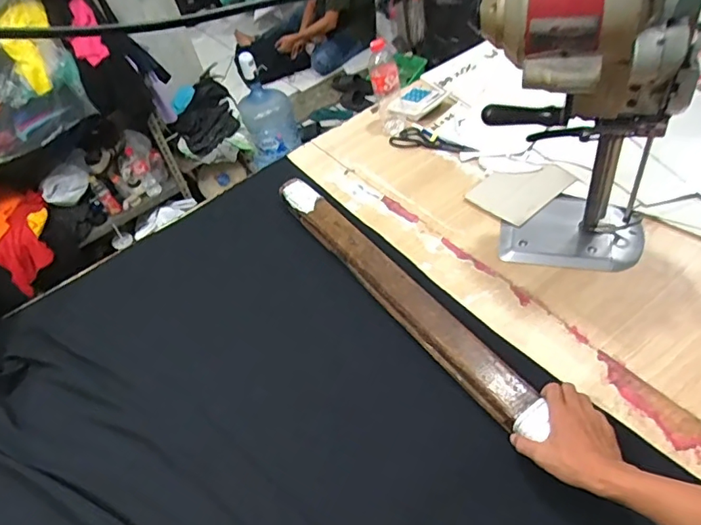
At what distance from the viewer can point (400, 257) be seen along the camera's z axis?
39.99 inches

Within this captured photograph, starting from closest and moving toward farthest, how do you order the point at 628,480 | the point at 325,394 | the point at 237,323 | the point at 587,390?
the point at 628,480 < the point at 587,390 < the point at 325,394 < the point at 237,323

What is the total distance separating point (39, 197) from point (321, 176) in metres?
1.497

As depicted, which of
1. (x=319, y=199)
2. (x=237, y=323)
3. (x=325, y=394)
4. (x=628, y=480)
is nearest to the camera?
(x=628, y=480)

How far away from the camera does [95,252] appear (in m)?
2.349

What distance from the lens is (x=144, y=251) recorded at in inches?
47.06

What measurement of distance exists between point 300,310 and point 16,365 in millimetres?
556

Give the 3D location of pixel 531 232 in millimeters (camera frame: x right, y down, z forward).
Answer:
(356, -59, 996)

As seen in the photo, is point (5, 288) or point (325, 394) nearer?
point (325, 394)

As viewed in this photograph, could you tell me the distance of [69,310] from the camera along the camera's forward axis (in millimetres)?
1080

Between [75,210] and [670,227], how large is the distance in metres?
2.217

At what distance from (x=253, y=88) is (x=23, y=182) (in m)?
1.091

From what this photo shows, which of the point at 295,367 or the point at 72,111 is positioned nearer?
the point at 295,367

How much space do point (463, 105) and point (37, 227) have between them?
5.915 ft

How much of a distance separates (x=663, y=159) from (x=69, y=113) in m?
1.842

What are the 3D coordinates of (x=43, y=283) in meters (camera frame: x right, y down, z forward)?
(-1.341, 0.090, 2.217)

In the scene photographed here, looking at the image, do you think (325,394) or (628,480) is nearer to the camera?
(628,480)

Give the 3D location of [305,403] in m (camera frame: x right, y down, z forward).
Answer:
(-0.076, 0.240, 0.860)

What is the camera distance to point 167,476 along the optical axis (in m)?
0.801

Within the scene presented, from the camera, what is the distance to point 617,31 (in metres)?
0.683

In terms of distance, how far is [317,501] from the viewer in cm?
74.7

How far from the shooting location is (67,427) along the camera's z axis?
88.0 centimetres

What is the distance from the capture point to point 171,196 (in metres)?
2.360
